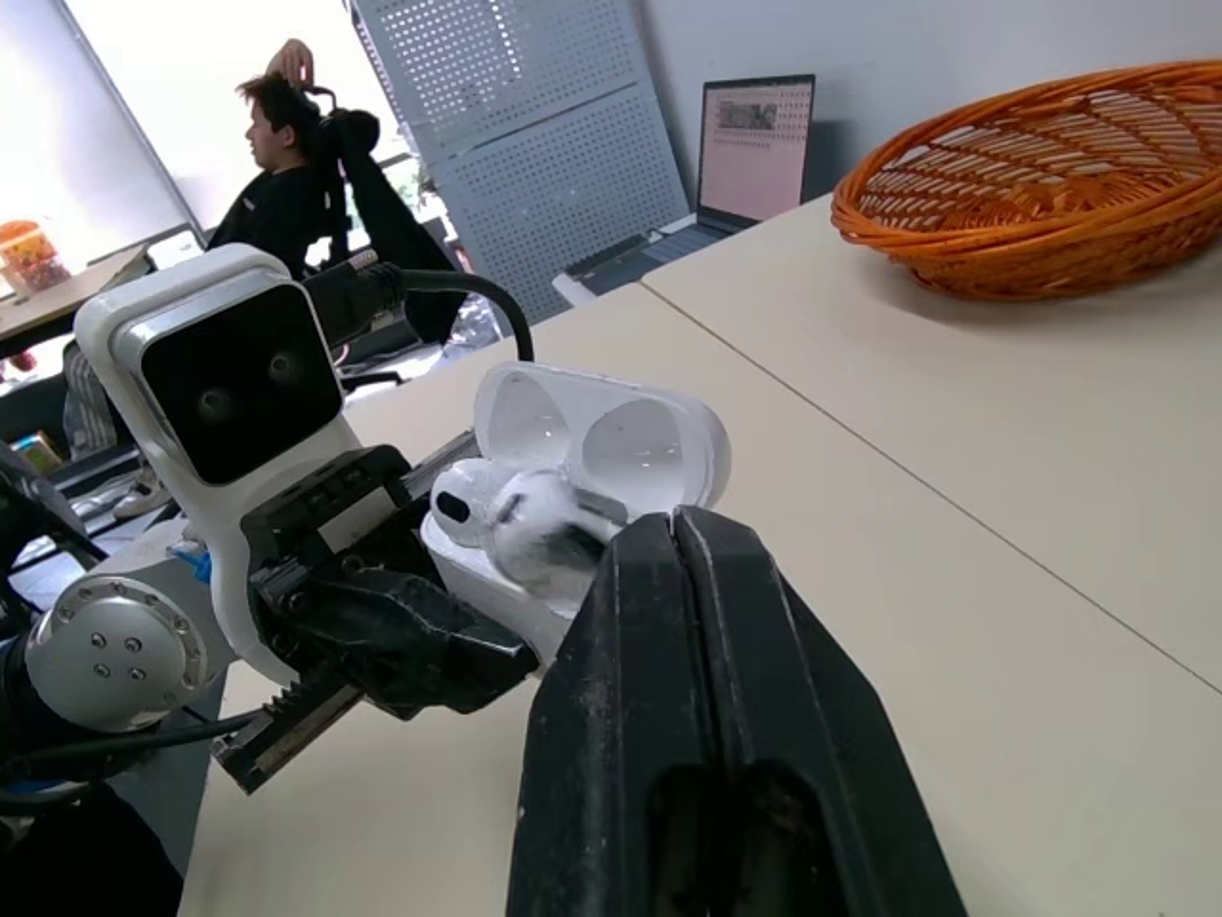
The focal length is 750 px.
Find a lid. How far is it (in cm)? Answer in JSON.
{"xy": [646, 447], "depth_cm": 12.7}
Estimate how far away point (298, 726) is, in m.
0.17
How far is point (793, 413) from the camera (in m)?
0.48
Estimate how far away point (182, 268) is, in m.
0.18
